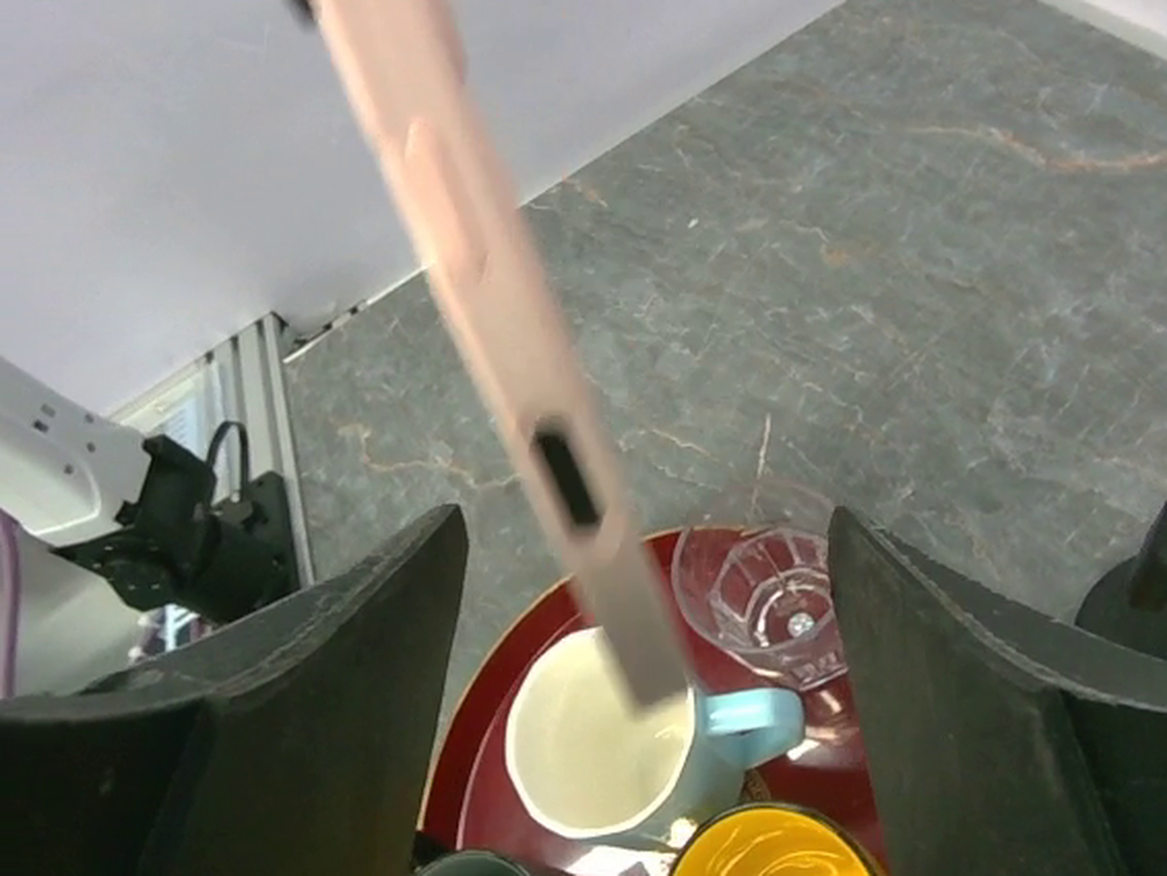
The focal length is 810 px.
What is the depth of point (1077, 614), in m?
0.383
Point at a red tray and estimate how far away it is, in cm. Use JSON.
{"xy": [476, 808], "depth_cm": 43.5}
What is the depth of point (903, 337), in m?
0.509
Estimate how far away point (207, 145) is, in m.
0.668
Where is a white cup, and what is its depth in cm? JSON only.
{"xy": [608, 771], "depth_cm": 31.7}
